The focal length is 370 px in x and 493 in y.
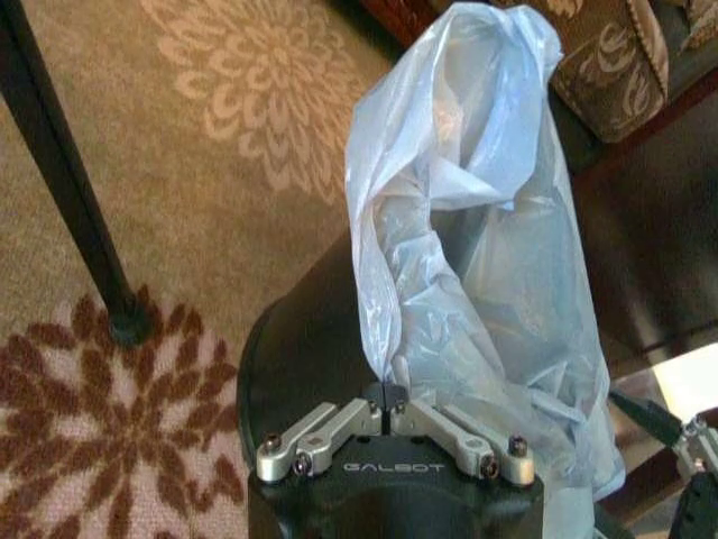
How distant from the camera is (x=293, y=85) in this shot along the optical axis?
2.114ft

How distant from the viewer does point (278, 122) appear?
1.920ft

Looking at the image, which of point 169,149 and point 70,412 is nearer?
point 70,412

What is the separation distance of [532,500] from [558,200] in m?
0.228

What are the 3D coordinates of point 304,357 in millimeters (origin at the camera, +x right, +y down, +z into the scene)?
(-54, 57, 329)

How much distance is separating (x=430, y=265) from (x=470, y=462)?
99 millimetres

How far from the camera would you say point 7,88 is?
0.559 ft

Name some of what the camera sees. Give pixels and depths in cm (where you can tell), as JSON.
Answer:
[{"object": "bag", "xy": [471, 258]}, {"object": "bin", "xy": [303, 359], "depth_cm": 33.0}]

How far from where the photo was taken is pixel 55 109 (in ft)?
0.621

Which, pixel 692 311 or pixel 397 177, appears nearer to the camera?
pixel 397 177

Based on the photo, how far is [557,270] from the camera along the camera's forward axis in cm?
29.6

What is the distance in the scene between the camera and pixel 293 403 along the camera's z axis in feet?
1.084

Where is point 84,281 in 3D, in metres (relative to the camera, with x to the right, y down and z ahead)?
(-0.257, 0.005, 0.333)

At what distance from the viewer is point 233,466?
0.363m

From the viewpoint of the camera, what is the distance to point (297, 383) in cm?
33.0

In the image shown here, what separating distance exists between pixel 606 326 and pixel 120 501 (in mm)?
1274

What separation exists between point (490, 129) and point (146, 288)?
1.124 ft

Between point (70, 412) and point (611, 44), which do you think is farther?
point (611, 44)
